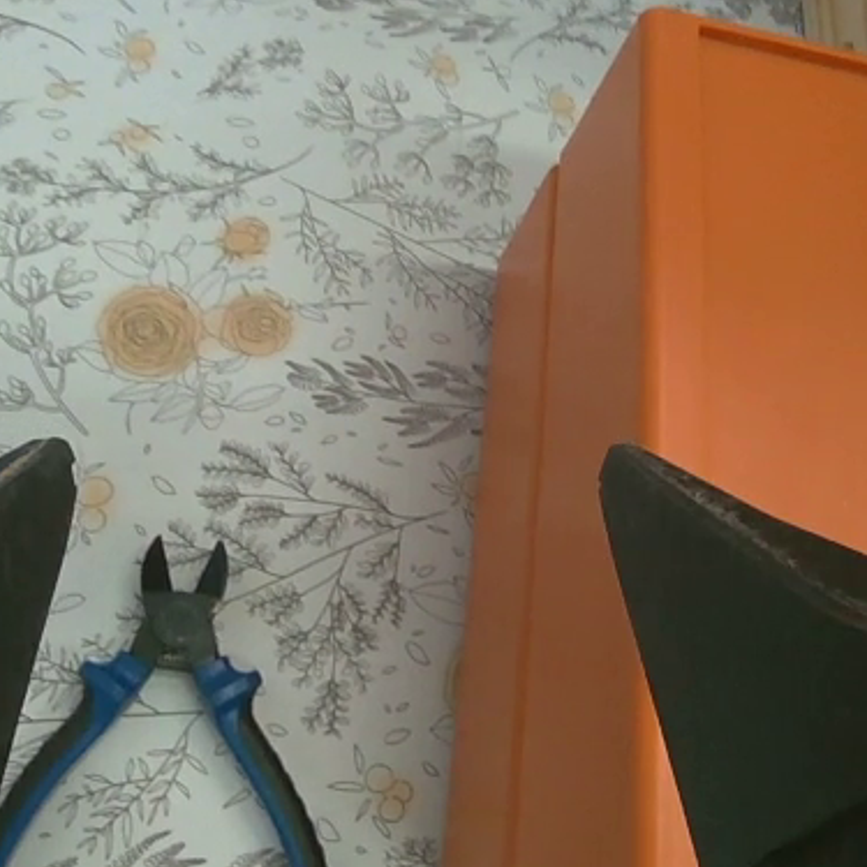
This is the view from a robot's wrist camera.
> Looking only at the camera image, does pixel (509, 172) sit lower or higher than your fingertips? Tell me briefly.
Pixel (509, 172) is higher in the camera image.
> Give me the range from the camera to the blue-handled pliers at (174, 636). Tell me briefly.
Around 0.288 m.
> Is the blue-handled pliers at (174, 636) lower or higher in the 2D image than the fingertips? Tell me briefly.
In the 2D image, the blue-handled pliers at (174, 636) appears lower than the fingertips.
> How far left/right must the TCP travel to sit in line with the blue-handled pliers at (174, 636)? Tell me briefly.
About 0.053 m to the left.
